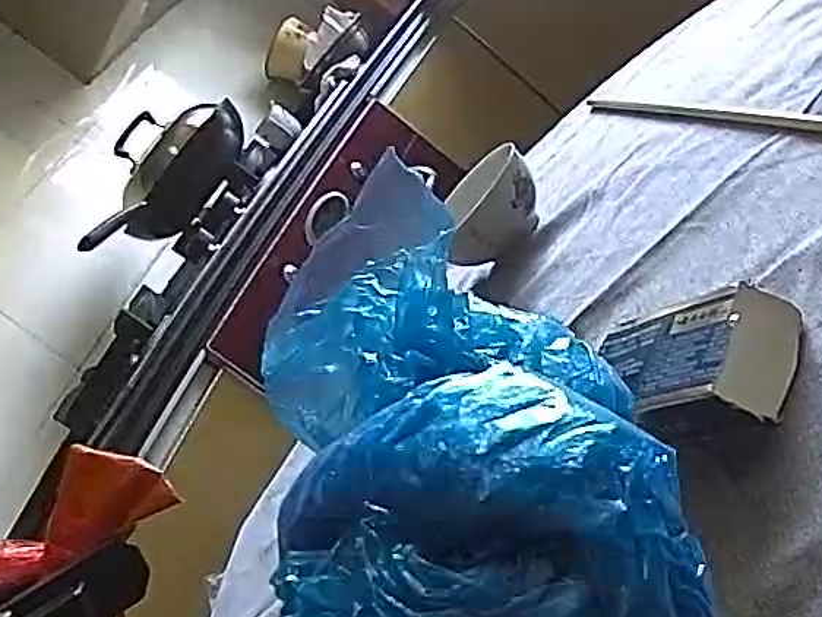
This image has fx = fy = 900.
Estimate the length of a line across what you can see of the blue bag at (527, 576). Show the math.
Physical size: about 5.3 cm
Edge pixels: (273, 578), (708, 576)
Size in pixels = sqrt((708 - 273)^2 + (578 - 576)^2) = 435 px
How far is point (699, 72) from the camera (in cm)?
63.3
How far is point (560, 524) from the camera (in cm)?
10.1
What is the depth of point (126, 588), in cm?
23.2
